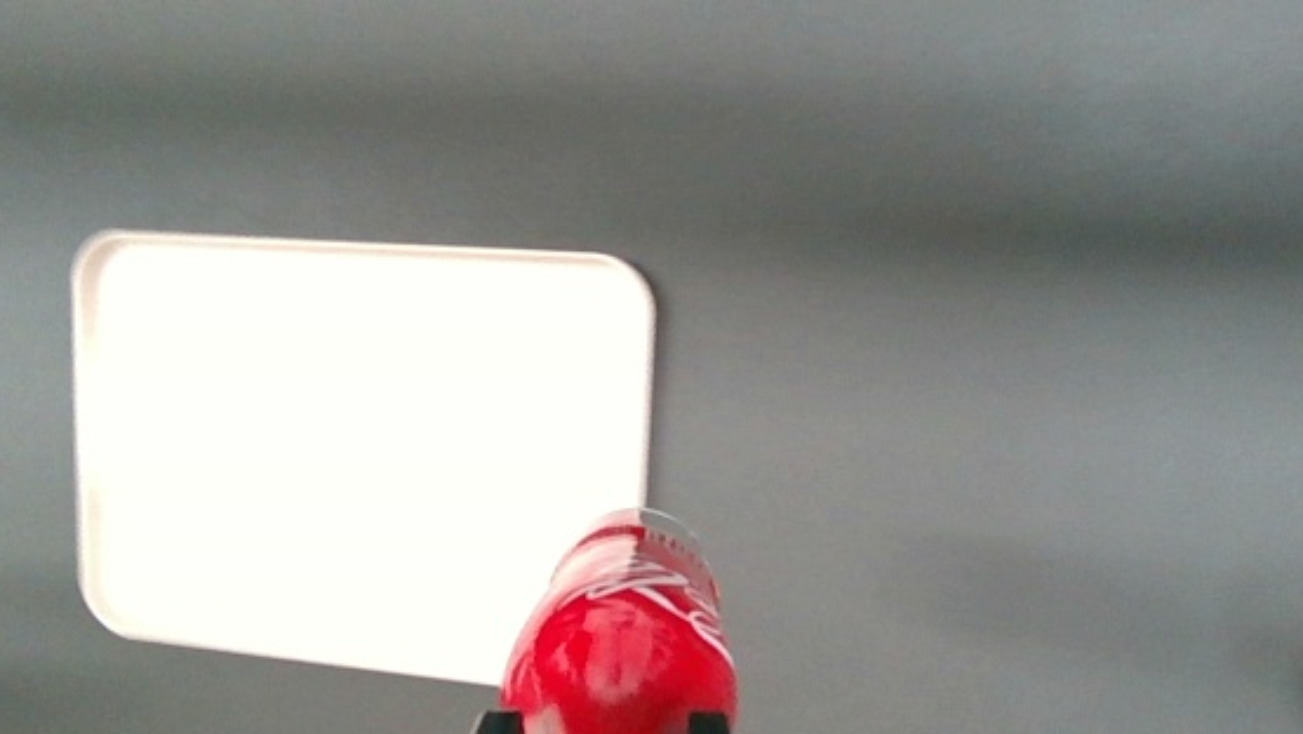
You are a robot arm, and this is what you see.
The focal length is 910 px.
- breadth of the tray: 26.7 centimetres.
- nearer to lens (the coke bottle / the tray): The coke bottle.
